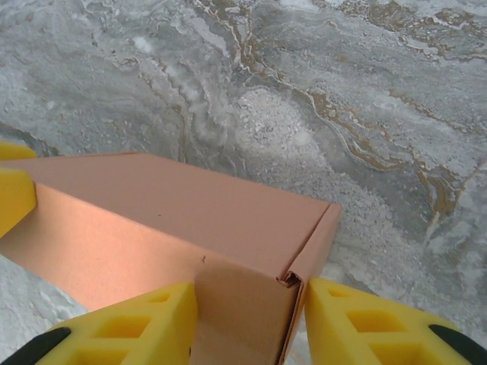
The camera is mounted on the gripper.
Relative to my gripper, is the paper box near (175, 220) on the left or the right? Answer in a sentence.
Compared with the jaws, the paper box near (175, 220) is off to the left.

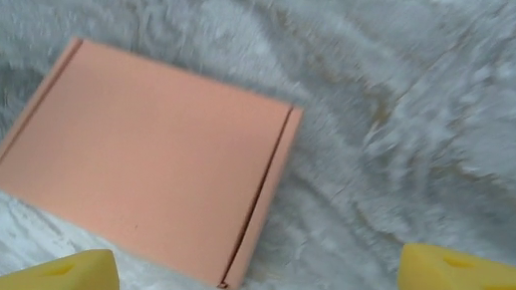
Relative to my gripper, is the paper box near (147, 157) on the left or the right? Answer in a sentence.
Compared with the jaws, the paper box near (147, 157) is off to the left.

